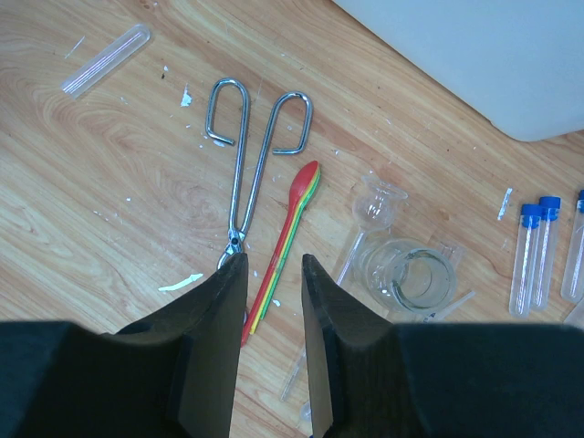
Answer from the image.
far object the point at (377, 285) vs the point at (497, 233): The point at (497, 233)
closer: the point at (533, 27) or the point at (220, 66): The point at (533, 27)
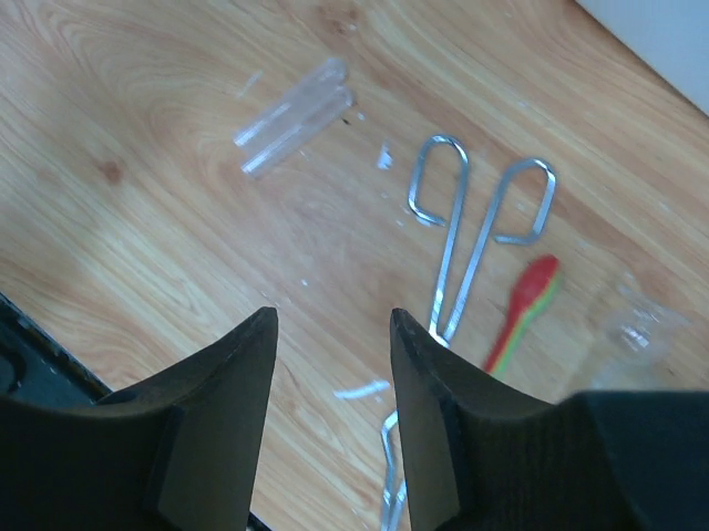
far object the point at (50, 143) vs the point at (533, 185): The point at (50, 143)
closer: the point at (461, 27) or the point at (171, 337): The point at (461, 27)
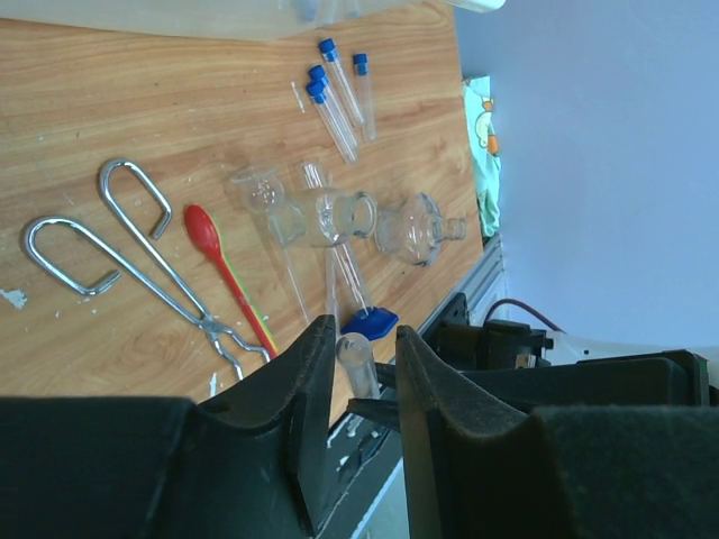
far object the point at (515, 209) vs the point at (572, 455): The point at (515, 209)
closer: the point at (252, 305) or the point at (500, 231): The point at (252, 305)
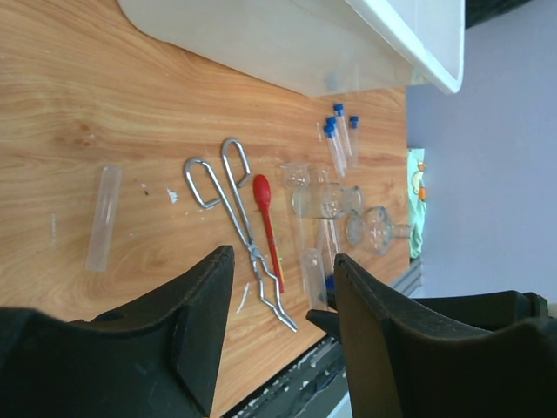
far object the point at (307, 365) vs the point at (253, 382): The point at (307, 365)
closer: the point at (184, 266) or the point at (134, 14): The point at (134, 14)
